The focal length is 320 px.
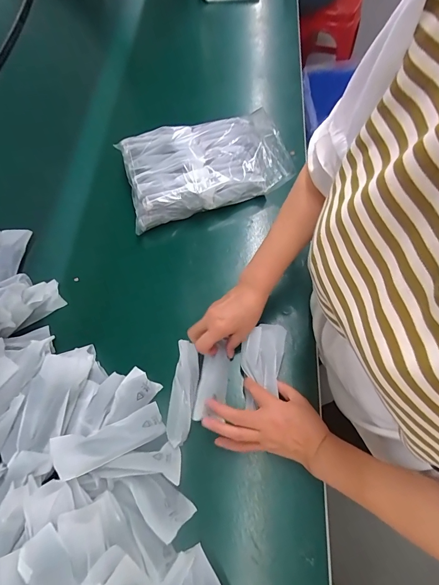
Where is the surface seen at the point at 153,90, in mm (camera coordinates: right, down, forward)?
(-230, -702, 1128)

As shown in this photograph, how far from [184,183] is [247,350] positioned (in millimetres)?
336

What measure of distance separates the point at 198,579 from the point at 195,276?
0.509m

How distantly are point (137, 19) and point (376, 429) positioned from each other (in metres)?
1.285

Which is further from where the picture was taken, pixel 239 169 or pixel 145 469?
pixel 239 169

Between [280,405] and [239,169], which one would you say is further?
[239,169]

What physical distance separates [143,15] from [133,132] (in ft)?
1.123

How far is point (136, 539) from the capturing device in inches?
16.67

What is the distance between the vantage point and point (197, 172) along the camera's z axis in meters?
0.618

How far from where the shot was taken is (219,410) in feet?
1.459

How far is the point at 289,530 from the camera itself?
0.463 metres

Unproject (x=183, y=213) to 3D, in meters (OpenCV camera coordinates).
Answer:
(-0.071, -0.155, 0.637)

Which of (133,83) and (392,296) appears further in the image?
(133,83)

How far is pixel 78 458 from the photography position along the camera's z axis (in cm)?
41.5

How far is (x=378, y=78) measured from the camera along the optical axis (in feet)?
0.809

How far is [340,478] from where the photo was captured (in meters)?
0.378

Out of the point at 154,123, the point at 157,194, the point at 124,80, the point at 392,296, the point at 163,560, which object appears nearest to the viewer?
the point at 392,296

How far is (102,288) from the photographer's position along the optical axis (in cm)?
64.0

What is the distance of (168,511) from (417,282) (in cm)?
42.1

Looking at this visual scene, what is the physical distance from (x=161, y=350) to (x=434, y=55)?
0.641 m

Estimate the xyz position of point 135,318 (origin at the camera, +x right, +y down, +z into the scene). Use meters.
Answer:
(-0.179, 0.055, 0.692)

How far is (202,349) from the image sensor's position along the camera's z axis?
1.588 ft

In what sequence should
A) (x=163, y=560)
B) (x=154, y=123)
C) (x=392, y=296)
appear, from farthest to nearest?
(x=154, y=123)
(x=163, y=560)
(x=392, y=296)
